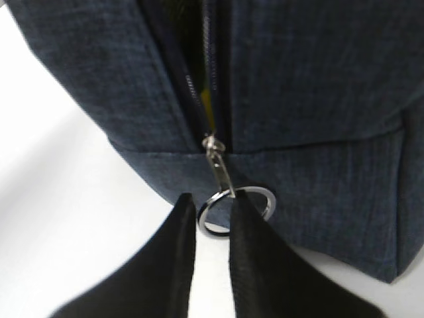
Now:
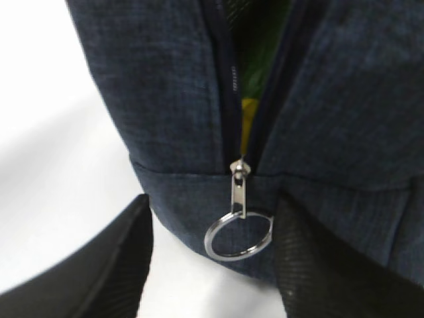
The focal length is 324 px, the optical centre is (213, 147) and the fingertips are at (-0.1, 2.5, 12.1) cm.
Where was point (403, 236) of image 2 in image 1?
[407, 176]
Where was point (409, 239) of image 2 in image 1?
[413, 177]
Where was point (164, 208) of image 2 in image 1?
[157, 185]
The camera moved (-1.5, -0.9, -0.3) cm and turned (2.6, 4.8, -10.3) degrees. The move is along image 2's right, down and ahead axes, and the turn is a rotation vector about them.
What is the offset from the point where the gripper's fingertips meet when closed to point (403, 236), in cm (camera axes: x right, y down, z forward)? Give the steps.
Same point in image 1: (407, 176)
Lens distortion: small
Corrected for the turn = (407, 176) rotated by (-2.6, -4.8, 10.3) degrees = (364, 220)
Shift in x = 364 - 403 = -39 px
Pixels from centre = 364 - 213 = 151 px
Depth = (focal length × move right - pixels from centre × move ahead) / shift = (324 × (-1.5) - 151 × (-0.3)) / (-39) = (-486 - (-45.3)) / (-39) = -440.7 / (-39) = 11.3 cm
Right of the camera = (x - centre x) × depth / focal length = (403 - 213) × 11.3 / 324 = 6.6 cm
Down from the camera = (y - centre y) × depth / focal length = (236 - 147) × 11.3 / 324 = 3.1 cm
Offset = (right, down, depth) - fingertips = (6.6, 3.1, 11.3) - (-0.1, 2.5, 12.1) = (6.7, 0.6, -0.8) cm
If I closed now, would that point be between the fingertips? no
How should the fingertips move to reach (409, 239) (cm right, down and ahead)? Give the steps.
Same point in image 1: (413, 177)
Lens distortion: small
Corrected for the turn = (413, 177) rotated by (-2.6, -4.8, 10.3) degrees = (369, 222)
Shift in x = 369 - 409 = -40 px
Pixels from centre = 369 - 213 = 156 px
Depth = (focal length × move right - pixels from centre × move ahead) / shift = (324 × (-1.5) - 156 × (-0.3)) / (-40) = (-486 - (-46.8)) / (-40) = -439.2 / (-40) = 11.0 cm
Right of the camera = (x - centre x) × depth / focal length = (409 - 213) × 11.0 / 324 = 6.7 cm
Down from the camera = (y - centre y) × depth / focal length = (239 - 147) × 11.0 / 324 = 3.1 cm
Offset = (right, down, depth) - fingertips = (6.7, 3.1, 11.0) - (-0.1, 2.5, 12.1) = (6.8, 0.6, -1.1) cm
If I closed now, would that point be between the fingertips? no
